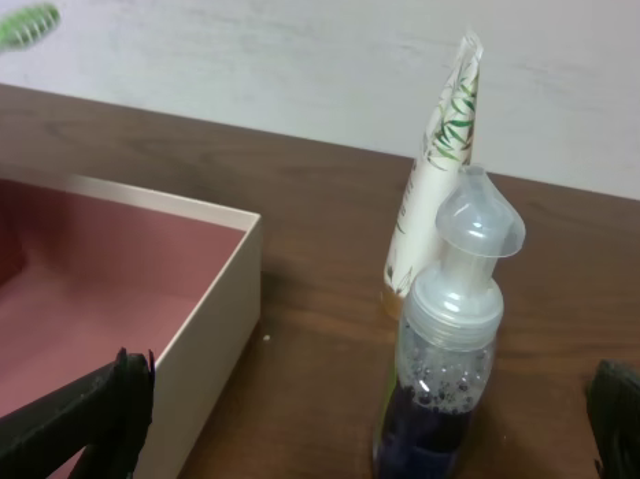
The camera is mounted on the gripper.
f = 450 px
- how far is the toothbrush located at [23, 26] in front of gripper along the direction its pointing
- 15 cm forward.
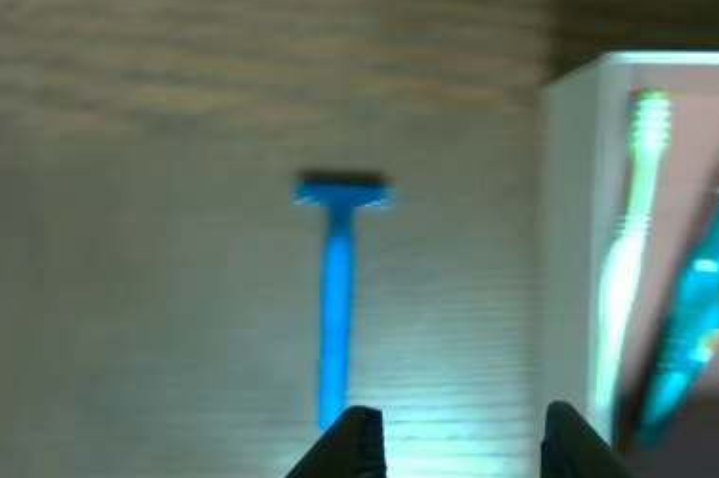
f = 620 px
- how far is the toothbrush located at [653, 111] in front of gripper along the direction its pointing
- 19 cm forward.
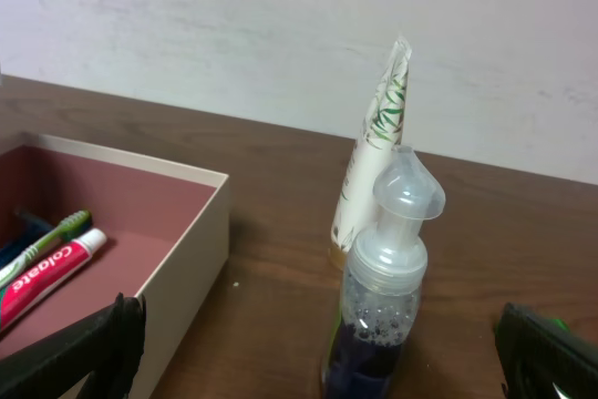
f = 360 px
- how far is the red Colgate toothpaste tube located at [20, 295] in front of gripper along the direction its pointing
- 13 cm forward.
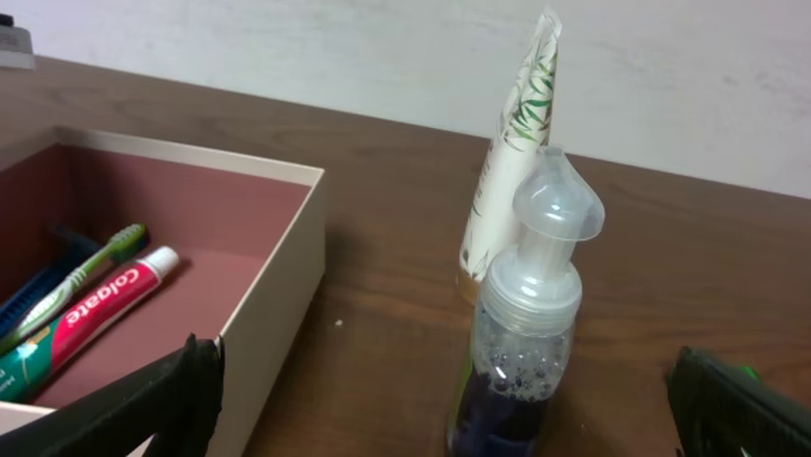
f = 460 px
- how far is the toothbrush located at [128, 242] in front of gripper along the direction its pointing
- 20 cm forward.
